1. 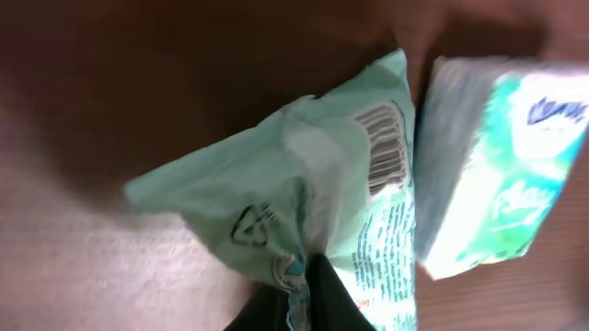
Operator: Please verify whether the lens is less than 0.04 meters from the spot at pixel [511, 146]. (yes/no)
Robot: No.
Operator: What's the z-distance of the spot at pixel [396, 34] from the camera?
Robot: 0.094 meters.
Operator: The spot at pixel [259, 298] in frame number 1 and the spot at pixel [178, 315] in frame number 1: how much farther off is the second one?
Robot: 0.045 meters.
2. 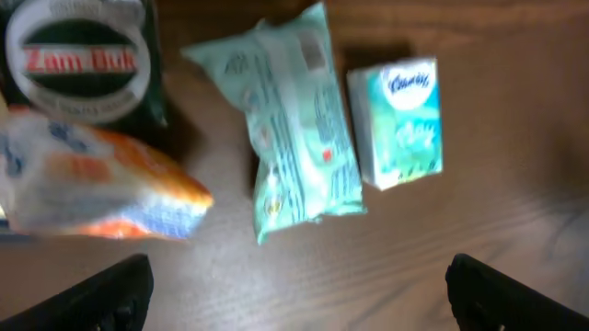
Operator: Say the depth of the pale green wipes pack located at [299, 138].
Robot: 0.155 meters.
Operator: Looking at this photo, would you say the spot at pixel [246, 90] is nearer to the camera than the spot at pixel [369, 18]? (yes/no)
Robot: Yes.
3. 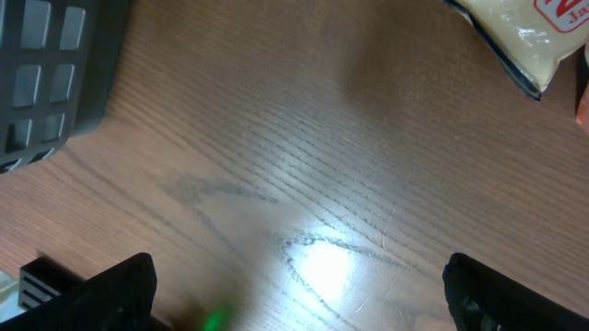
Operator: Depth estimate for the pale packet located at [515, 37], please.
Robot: 0.132 meters.
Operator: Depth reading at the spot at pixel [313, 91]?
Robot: 0.203 meters.
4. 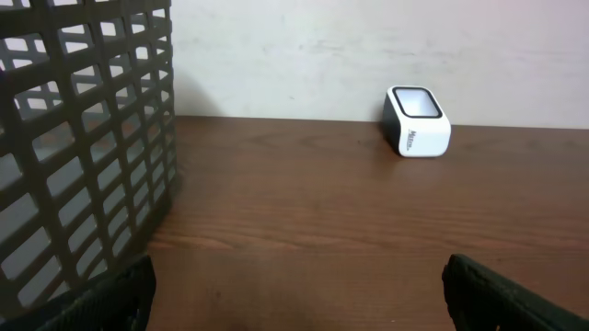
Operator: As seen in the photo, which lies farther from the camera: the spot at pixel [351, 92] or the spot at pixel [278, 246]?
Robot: The spot at pixel [351, 92].
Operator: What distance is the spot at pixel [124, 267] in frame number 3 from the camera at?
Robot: 0.083 meters.
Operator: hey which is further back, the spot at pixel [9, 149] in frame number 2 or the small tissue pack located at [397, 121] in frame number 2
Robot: The small tissue pack located at [397, 121] in frame number 2.
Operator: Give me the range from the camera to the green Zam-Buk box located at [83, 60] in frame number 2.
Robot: 0.129 meters.
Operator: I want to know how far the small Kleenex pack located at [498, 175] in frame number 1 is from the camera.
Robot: 0.090 meters.
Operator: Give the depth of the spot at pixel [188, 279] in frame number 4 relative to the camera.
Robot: 0.282 meters.
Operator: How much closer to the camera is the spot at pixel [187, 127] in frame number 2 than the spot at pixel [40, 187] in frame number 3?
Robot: 0.139 meters.
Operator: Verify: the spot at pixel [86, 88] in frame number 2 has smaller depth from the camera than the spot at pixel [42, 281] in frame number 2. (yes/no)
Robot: Yes.
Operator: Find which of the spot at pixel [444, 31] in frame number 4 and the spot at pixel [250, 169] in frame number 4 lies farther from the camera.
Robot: The spot at pixel [444, 31] in frame number 4.
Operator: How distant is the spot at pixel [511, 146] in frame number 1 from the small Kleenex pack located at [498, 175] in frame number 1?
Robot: 0.009 meters.
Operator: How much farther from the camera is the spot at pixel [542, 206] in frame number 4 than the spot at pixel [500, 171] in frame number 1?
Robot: 0.321 meters.
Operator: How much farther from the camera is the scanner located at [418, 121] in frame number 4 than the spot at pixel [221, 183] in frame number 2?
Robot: 0.290 meters.
